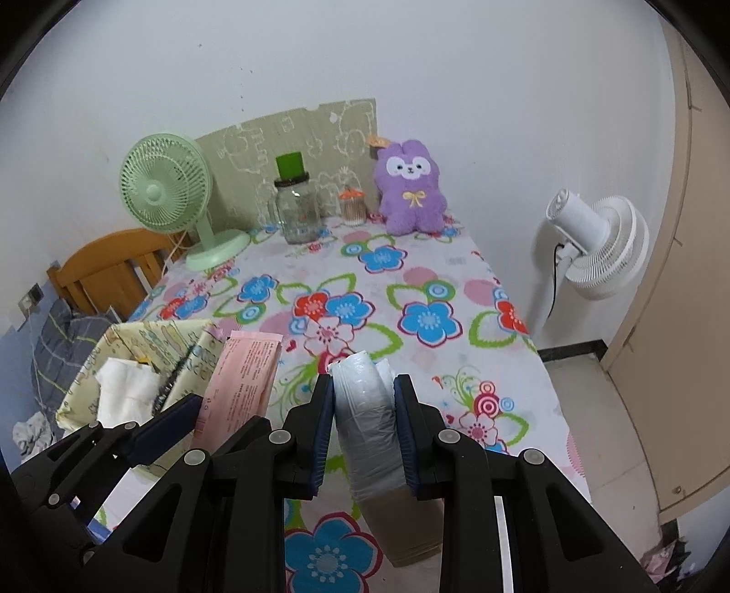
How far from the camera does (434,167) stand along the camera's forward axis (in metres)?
0.516

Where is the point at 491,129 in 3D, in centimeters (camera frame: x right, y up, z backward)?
(30.4, 43.2, -50.9)

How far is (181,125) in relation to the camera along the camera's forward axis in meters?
0.476

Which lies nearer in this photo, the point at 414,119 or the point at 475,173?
the point at 414,119

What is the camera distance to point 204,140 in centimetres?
51.6

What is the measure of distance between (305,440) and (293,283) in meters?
0.395

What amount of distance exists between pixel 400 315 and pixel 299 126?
0.491 metres

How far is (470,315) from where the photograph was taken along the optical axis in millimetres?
345

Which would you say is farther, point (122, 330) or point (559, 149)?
point (559, 149)

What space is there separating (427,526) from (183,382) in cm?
20.1

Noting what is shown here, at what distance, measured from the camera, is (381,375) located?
11.9 cm

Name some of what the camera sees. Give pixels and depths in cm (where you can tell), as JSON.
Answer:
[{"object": "glass jar", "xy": [299, 213]}, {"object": "green fan", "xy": [167, 191], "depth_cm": 38.7}, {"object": "purple plush rabbit", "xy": [413, 191], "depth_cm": 50.4}, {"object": "grey-white plastic-wrapped roll", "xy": [366, 410], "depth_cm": 10.7}]

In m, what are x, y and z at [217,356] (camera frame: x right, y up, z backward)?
(-0.136, -0.041, -0.236)

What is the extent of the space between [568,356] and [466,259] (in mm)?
1044

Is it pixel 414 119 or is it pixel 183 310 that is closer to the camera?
pixel 183 310

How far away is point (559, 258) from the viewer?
0.557 meters

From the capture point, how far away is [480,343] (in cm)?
30.9

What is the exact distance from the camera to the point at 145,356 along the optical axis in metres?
0.282
